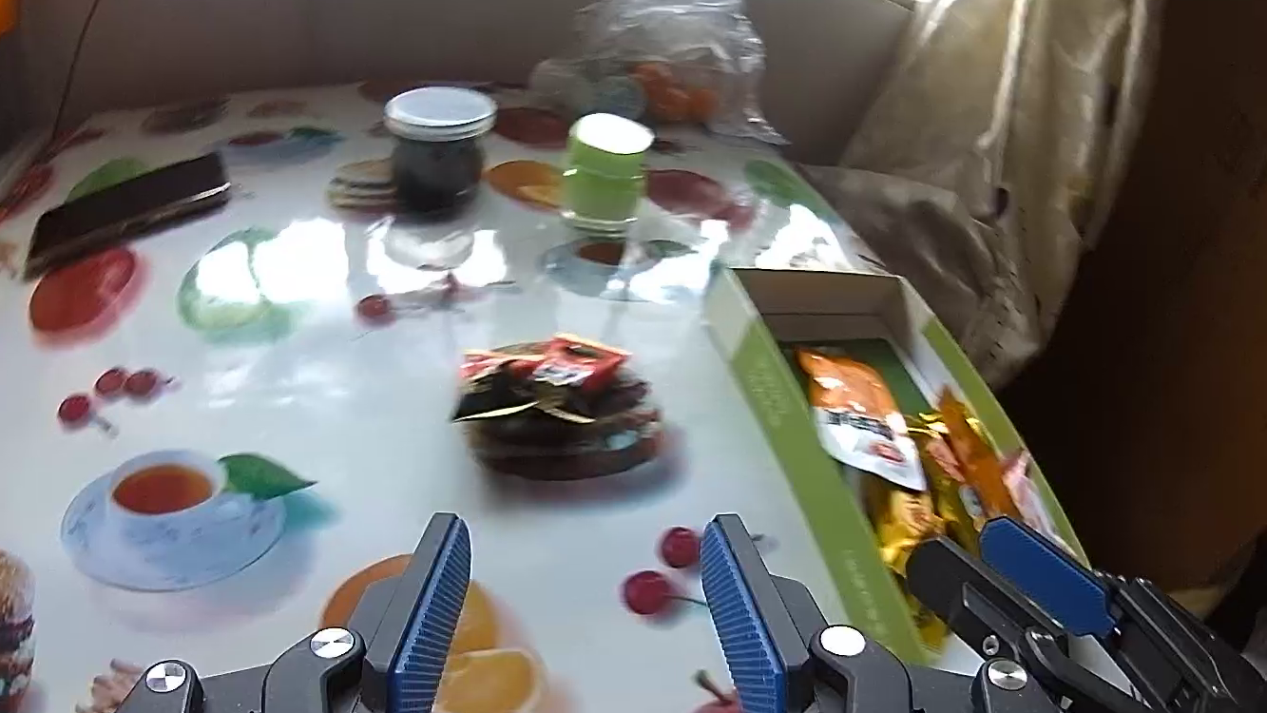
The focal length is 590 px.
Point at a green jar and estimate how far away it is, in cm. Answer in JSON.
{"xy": [603, 178], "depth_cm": 35.0}
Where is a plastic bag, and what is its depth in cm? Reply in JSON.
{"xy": [671, 48], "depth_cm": 45.7}
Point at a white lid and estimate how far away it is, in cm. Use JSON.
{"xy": [433, 113], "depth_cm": 33.7}
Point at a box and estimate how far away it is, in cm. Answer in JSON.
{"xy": [787, 306], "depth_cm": 33.9}
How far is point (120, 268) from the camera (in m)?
0.276
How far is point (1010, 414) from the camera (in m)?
0.762
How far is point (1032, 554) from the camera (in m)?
0.137
